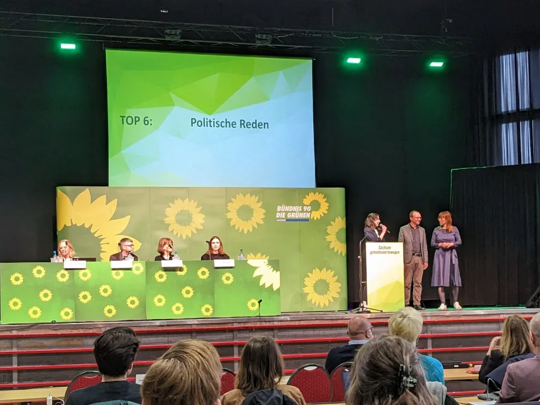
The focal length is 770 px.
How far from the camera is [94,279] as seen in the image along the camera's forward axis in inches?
326

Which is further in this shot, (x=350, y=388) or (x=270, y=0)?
(x=270, y=0)

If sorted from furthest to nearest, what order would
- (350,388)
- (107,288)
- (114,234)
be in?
(114,234)
(107,288)
(350,388)

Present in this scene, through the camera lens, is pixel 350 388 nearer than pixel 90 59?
Yes

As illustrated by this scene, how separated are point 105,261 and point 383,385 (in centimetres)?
720

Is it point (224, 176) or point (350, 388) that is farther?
point (224, 176)

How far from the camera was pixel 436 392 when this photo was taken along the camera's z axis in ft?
9.19

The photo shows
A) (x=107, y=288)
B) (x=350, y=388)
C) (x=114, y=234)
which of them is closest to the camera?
(x=350, y=388)

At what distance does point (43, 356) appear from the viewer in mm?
7544

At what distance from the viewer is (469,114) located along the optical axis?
42.7ft

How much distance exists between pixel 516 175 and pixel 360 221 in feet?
8.38

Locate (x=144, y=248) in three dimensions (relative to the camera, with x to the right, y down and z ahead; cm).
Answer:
(-183, 68, 1135)

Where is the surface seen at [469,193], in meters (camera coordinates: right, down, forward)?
(3.26, -0.14, 12.61)

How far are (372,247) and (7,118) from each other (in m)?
5.60

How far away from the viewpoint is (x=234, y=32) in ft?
39.8

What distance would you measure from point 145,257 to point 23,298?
130 inches

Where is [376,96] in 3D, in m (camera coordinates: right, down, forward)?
(1.75, -1.71, 12.86)

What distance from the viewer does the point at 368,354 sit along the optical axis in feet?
6.30

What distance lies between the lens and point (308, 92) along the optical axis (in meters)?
12.4

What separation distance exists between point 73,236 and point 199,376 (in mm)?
9617

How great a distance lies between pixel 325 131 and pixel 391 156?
1.18 metres

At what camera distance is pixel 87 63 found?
1183 cm

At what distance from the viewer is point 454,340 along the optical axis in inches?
330
